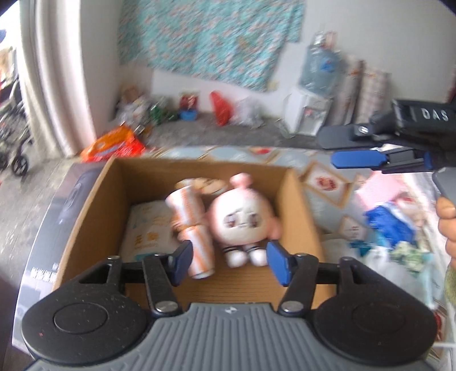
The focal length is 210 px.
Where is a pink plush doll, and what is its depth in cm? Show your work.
Pixel: (241, 218)
Opposite edges: (215, 239), (271, 208)
Size in the image = √((271 − 215)² + (239 − 208)²) = 64 px
Actual size ≈ 10.4 cm
Distance from the camera = focal length × actual size ÷ size in the image = 210 × 10.4 ÷ 64 = 34.1 cm
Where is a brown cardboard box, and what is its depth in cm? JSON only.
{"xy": [127, 182], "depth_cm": 34.7}
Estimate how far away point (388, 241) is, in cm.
36.3
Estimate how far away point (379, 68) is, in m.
1.34
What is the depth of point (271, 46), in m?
1.35
